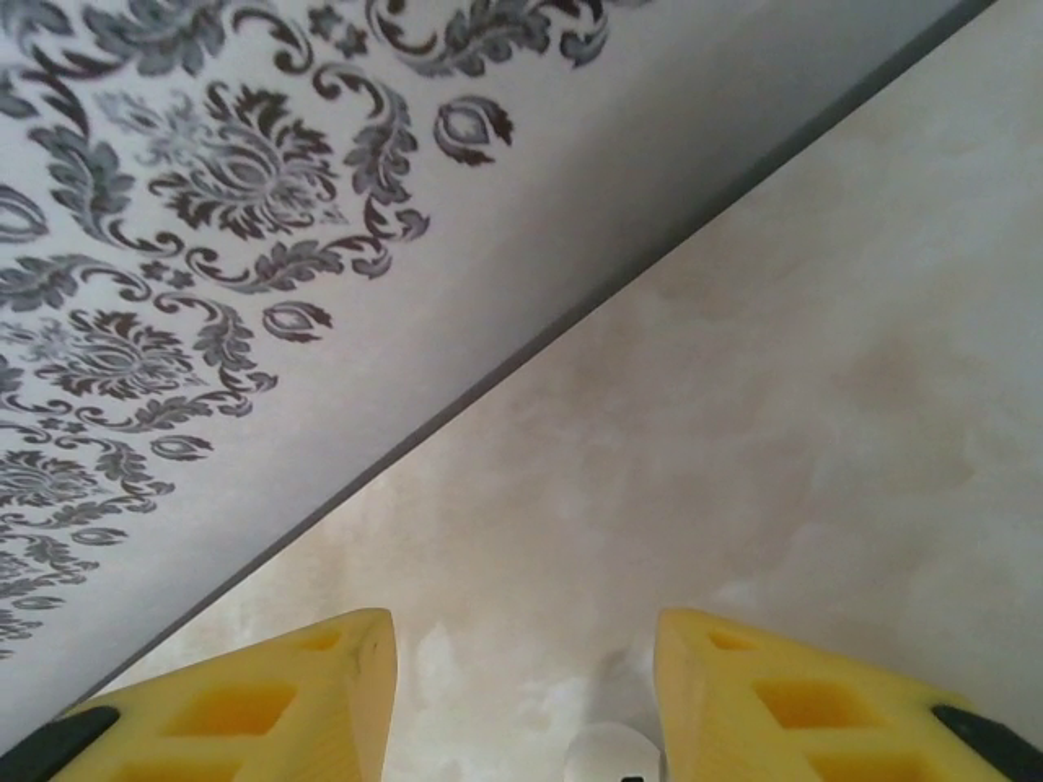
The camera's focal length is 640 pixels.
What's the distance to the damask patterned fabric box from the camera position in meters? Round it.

0.13 meters.

